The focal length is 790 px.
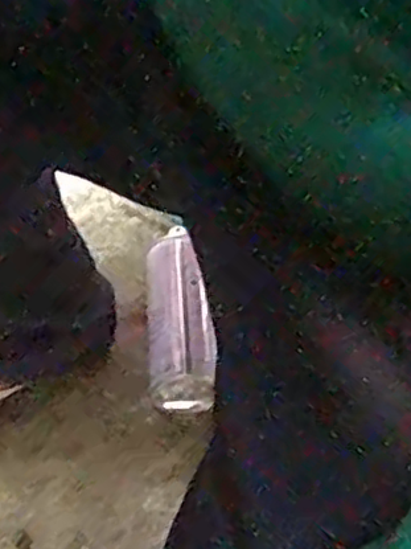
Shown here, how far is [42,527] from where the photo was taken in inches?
25.55

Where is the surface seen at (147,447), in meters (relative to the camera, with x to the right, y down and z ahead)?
(-0.052, 0.154, 0.692)

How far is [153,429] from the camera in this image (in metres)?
0.700

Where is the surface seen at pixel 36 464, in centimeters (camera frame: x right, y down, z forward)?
(-14.8, 16.7, 68.0)

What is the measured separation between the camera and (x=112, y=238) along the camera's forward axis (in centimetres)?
84.4

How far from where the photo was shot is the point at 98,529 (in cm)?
65.0

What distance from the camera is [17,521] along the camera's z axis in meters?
0.650

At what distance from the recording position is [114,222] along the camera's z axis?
853mm

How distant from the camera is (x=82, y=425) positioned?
27.63 inches

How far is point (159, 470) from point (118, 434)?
50mm

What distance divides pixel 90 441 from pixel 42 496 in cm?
6.4

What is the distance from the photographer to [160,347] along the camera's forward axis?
0.699 metres

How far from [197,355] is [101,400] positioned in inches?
4.07

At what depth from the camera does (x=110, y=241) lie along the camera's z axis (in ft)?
2.765

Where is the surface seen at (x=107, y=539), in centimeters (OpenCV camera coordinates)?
(-8.2, 22.1, 64.6)

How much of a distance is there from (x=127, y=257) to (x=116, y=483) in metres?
0.253
